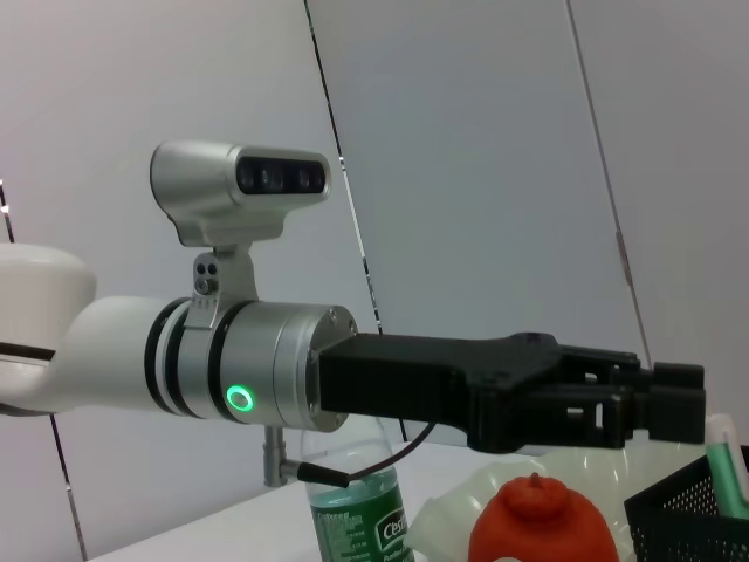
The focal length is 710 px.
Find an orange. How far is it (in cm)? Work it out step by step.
Pixel: (541, 528)
Edges: (479, 517), (603, 517)
Span in pixels = 603 - 479 = 124 px
Real span ≈ 7.5 cm
Depth = focal length · real span / span in pixels = 710 · 7.5 / 124 = 42.9 cm
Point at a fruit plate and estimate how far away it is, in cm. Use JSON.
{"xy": [462, 520], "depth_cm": 49.1}
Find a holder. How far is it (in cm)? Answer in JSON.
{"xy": [691, 520], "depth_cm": 24.9}
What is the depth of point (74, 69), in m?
0.81
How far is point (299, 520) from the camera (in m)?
0.71
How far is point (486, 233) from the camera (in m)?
0.76
